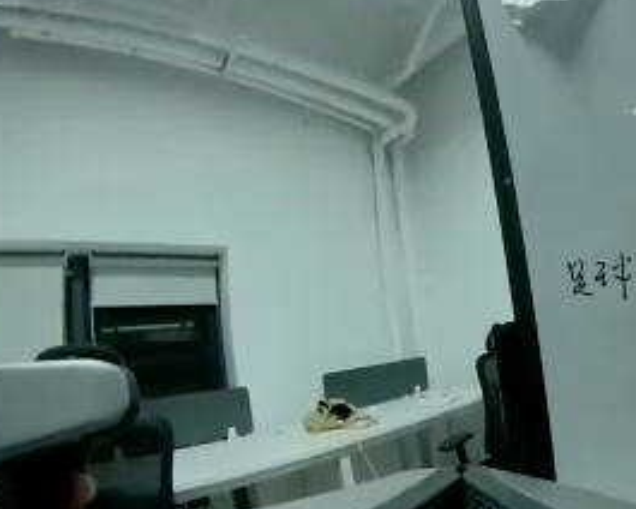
Operator: Let me know the depth of point x=423, y=404. Reply in plain English.
Robot: Measured from the camera, point x=423, y=404 is 2.04 m away.
Operator: I wonder if point x=306, y=241 is further away from the camera than point x=596, y=234. Yes or no?
Robot: Yes.
Operator: Can you tell if point x=433, y=361 is closer to the camera than point x=258, y=438? Yes or no?
Robot: No.
Operator: What's the camera's distance to point x=469, y=392? Reply in plain English.
Robot: The range from the camera to point x=469, y=392 is 2.07 m.
Operator: Distance between point x=258, y=438 and point x=469, y=392 please
Reply in plain English.
Robot: The straight-line distance between point x=258, y=438 and point x=469, y=392 is 1.30 m.
